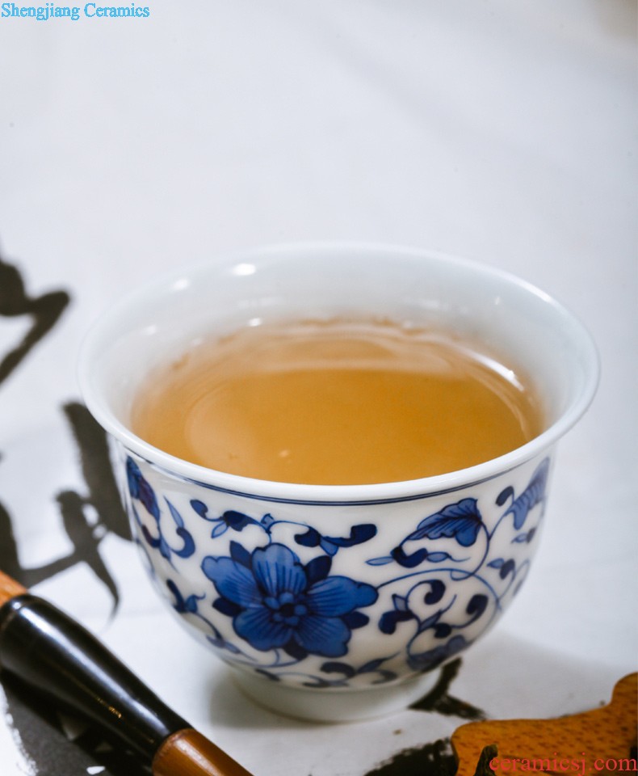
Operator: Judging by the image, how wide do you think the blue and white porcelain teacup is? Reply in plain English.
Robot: Probably around 2.5 in.
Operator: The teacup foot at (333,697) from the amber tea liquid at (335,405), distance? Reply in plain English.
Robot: I get 1.6 in.
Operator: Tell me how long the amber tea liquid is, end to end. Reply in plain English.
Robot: 2.3 in end to end.
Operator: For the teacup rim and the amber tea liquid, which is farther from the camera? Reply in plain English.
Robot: the amber tea liquid
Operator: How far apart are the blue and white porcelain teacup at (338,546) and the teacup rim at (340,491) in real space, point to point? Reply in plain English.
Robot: Looks like 0.4 in.
